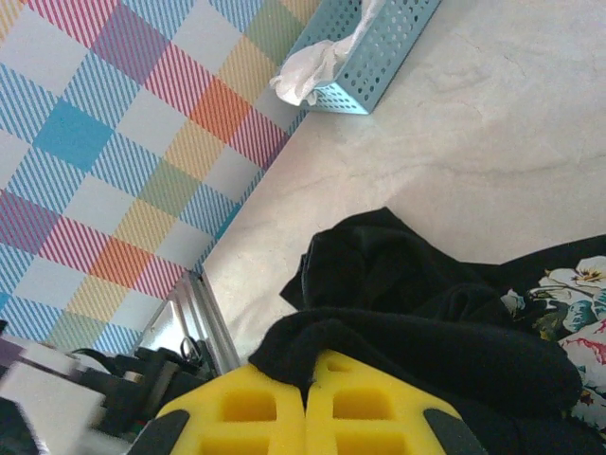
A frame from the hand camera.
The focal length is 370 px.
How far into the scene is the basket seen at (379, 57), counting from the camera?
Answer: around 51.3 centimetres
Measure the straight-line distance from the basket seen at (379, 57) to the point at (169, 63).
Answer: around 34.3 centimetres
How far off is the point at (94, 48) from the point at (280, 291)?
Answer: around 46.3 centimetres
